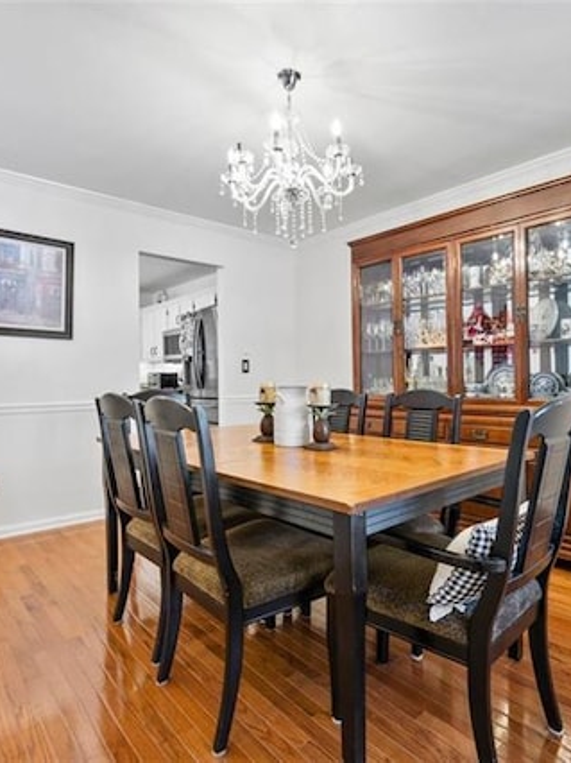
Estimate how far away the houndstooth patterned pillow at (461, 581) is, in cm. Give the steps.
Endpoints: (496, 518), (431, 621)
True size ≈ 30.4 cm
Size in the image = √((496 - 431)² + (621 - 518)²) = 122 px
Focal length ≈ 500 px
Depth = focal length × true size / size in the image = 500 × 30.4 / 122 = 124.6 cm
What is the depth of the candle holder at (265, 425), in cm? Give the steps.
Endpoints: (265, 402), (264, 442)
True size ≈ 18.3 cm
Size in the image = √((265 - 264)² + (442 - 402)²) = 40 px
Depth = focal length × true size / size in the image = 500 × 18.3 / 40 = 228.8 cm
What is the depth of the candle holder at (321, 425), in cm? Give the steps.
Endpoints: (321, 405), (319, 450)
True size ≈ 18.7 cm
Size in the image = √((321 - 319)² + (450 - 405)²) = 45 px
Depth = focal length × true size / size in the image = 500 × 18.7 / 45 = 207.8 cm
